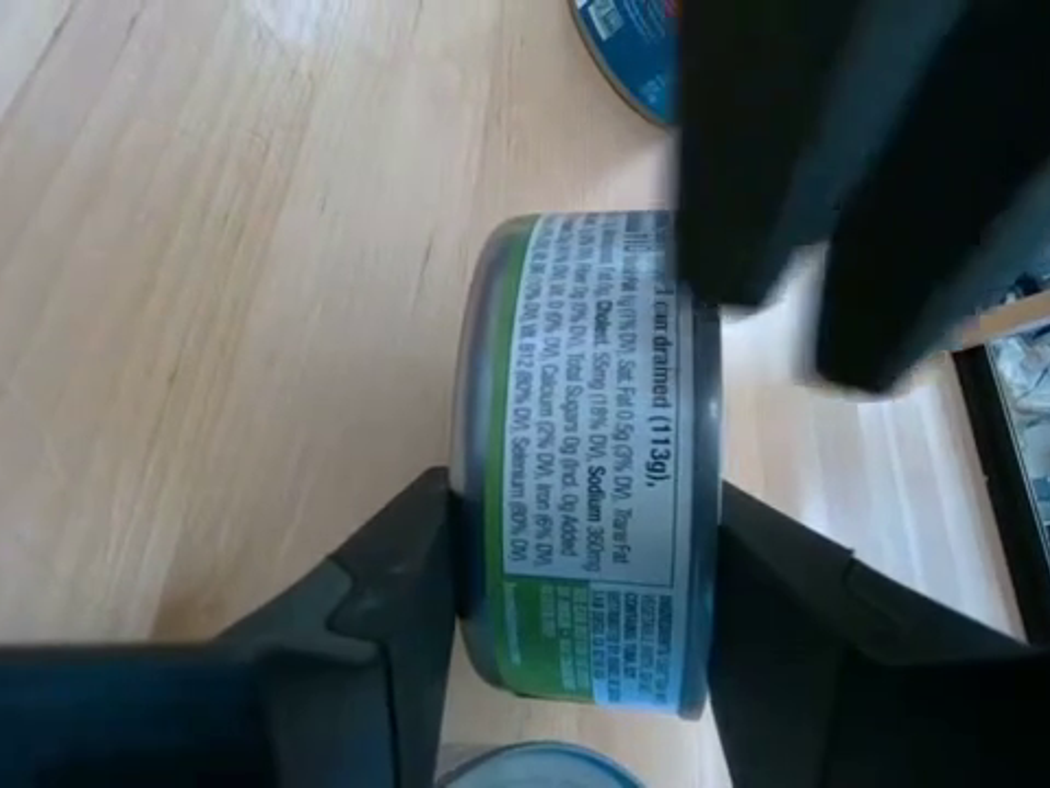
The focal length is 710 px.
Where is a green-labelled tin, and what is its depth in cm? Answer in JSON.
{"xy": [589, 458], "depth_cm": 8.9}
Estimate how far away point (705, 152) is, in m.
0.069
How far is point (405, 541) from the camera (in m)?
0.080
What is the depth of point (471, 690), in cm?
13.4
